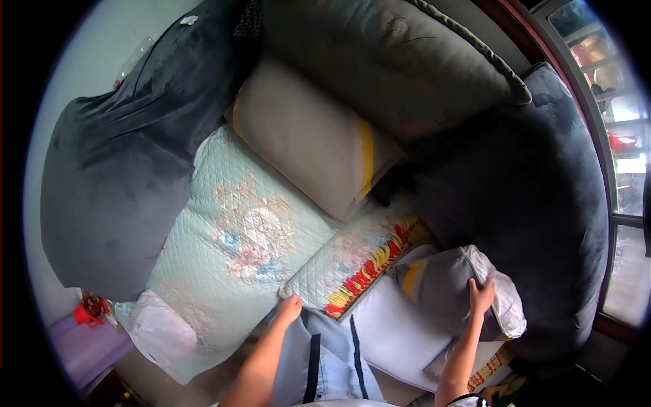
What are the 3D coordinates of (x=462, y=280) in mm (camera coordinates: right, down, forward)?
(347, 203, 504)

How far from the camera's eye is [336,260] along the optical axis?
0.743m

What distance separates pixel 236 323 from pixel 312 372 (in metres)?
0.506

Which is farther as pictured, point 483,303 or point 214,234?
point 214,234

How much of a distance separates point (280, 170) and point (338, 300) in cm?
50.9

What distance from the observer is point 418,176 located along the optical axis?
629mm

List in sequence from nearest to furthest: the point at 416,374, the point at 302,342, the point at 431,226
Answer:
the point at 302,342 < the point at 431,226 < the point at 416,374

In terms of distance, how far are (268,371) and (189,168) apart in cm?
72.9

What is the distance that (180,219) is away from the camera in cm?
69.2

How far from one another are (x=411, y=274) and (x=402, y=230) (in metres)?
0.166

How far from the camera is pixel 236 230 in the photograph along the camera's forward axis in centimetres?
70.9

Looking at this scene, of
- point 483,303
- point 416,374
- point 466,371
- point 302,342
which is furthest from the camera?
point 416,374

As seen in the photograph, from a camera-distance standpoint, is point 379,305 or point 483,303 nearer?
point 483,303

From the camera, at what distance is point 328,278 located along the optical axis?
0.732 m

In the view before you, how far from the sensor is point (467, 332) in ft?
1.294

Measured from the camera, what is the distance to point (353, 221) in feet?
2.472

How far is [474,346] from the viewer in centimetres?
35.3

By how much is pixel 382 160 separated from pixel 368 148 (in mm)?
77

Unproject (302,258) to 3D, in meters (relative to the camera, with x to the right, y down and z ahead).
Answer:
(-0.145, 0.180, 0.752)

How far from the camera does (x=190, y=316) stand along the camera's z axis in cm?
68.6

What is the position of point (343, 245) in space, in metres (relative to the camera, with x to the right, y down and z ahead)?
(0.007, 0.125, 0.745)

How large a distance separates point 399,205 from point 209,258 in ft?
2.546

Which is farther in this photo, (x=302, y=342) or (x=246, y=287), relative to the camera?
(x=246, y=287)
